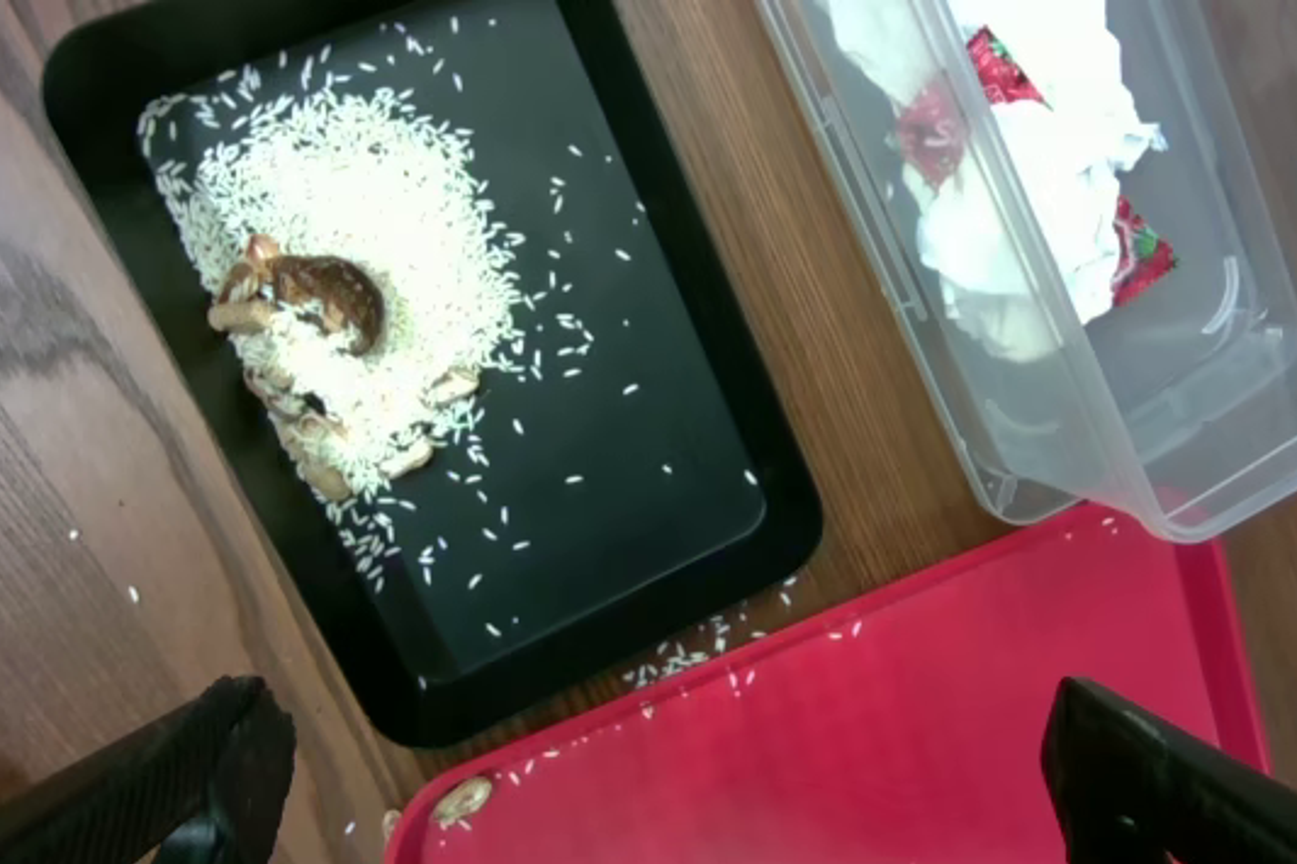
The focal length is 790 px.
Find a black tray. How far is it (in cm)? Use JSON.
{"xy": [658, 546], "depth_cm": 34.0}
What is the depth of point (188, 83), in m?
0.288
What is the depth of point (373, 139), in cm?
30.4
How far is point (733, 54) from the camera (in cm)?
33.0
